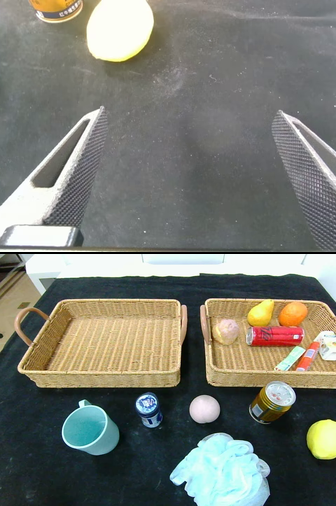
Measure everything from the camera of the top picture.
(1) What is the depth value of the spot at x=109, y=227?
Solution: 0.195 meters
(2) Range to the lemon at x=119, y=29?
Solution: 0.241 meters
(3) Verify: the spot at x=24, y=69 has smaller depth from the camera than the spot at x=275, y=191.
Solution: no
